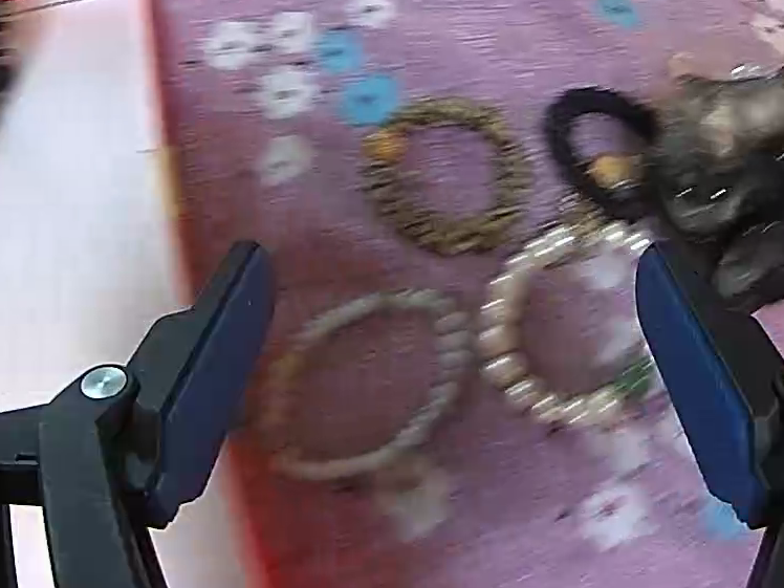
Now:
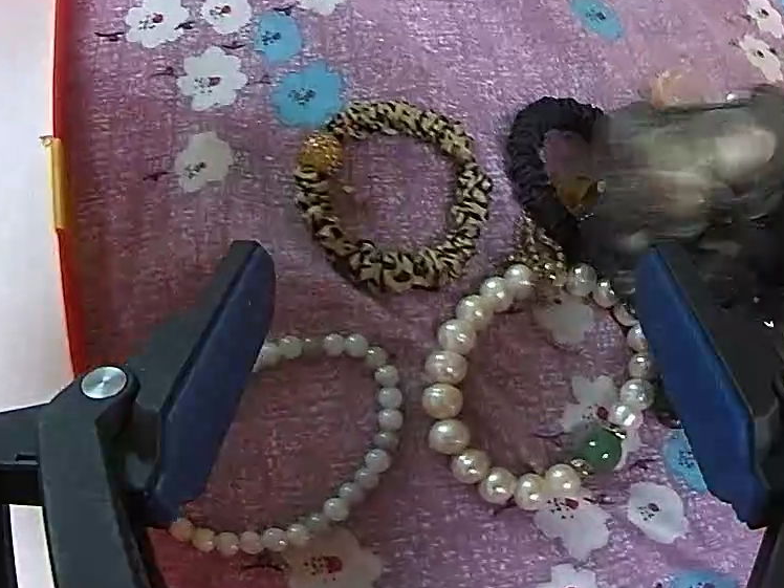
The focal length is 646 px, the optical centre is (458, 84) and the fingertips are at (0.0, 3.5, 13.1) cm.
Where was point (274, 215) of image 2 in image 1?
[348, 198]
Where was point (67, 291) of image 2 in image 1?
[181, 277]
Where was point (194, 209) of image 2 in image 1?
[280, 199]
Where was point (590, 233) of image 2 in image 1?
[622, 196]
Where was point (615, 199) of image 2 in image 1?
[643, 168]
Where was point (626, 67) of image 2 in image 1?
[647, 52]
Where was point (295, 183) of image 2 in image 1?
[364, 172]
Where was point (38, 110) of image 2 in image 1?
[135, 130]
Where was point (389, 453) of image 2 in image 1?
[458, 384]
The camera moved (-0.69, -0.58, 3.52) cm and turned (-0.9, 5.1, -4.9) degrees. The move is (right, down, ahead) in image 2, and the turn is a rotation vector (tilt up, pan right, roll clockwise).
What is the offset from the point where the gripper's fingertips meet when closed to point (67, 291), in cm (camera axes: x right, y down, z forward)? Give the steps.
In image 1: (181, 277)
Lens distortion: too large to triangulate
Depth by eye ≈ 11.9 cm
Right of the camera ≈ -8.7 cm
Down from the camera ≈ 4.6 cm
From the fingertips = (right, down, depth) - fingertips = (-8.7, 4.6, 11.9) - (0.0, 3.5, 13.1) = (-8.7, 1.1, -1.2) cm
Would the fingertips close on that exact spot? no
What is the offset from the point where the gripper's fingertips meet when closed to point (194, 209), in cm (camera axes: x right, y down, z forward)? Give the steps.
In image 1: (280, 199)
Lens distortion: too large to triangulate
Depth by eye ≈ 16.7 cm
Right of the camera ≈ -7.3 cm
Down from the camera ≈ 3.5 cm
From the fingertips = (right, down, depth) - fingertips = (-7.3, 3.5, 16.7) - (0.0, 3.5, 13.1) = (-7.3, 0.0, 3.6) cm
Would the fingertips close on that exact spot? no
